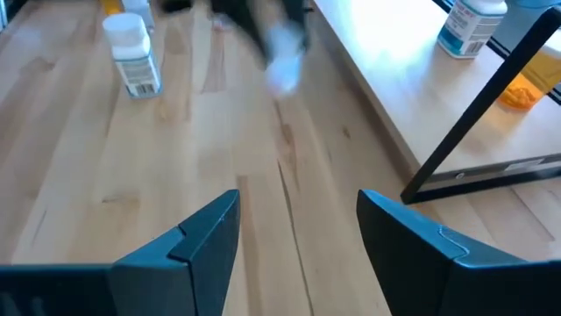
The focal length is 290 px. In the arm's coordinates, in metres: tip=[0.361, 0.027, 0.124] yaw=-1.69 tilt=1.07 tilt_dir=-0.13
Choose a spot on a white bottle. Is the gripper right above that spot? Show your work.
White bottle: at (124, 25)
Going straight down, the gripper lands at: (290, 299)
Gap right in the picture ≈ -0.169 m
Gap up in the picture ≈ 0.234 m
Picture right, in the arm's axes = (cos(yaw), sin(yaw)) = (cos(-1.69), sin(-1.69)) = (-0.119, -0.993)
Picture up, in the arm's axes = (-sin(yaw), cos(yaw)) = (0.993, -0.119)
Move = gap right · picture right + gap up · picture up = -0.169 · (-0.119, -0.993) + 0.234 · (0.993, -0.119) = (0.252, 0.140) m
New position = tip + move = (0.361, 0.027) + (0.252, 0.140) = (0.613, 0.167) m
Length of the move = √(0.252² + 0.140²) = 0.288 m
Lined up (within 0.02 m)? 0.288 ≥ 0.02, so no
